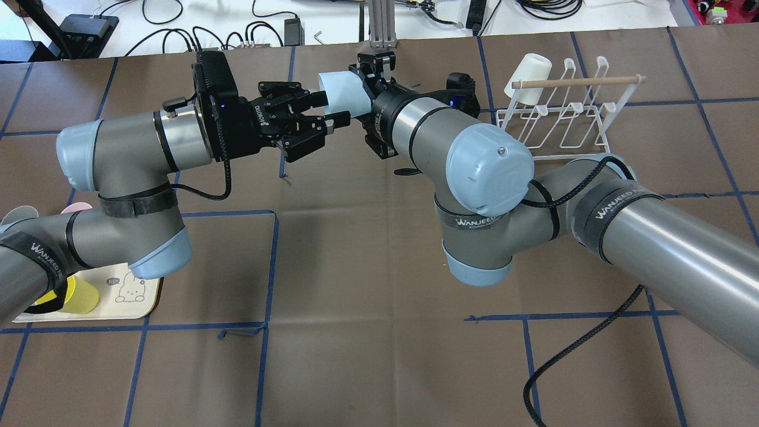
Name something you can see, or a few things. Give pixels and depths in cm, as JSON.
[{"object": "white ikea cup", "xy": [533, 67], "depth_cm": 81.9}, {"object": "aluminium frame post", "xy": [382, 34], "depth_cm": 103.4}, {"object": "black power adapter", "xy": [293, 31], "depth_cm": 120.9}, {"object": "white wire cup rack", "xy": [574, 118], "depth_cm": 94.9}]
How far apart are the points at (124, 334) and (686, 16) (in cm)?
160.0
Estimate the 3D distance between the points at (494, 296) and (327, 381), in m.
0.349
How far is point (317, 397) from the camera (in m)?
0.741
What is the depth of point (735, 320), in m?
0.288
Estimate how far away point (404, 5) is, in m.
1.224
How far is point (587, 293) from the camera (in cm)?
79.2
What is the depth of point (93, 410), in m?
0.748
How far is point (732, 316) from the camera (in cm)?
29.0
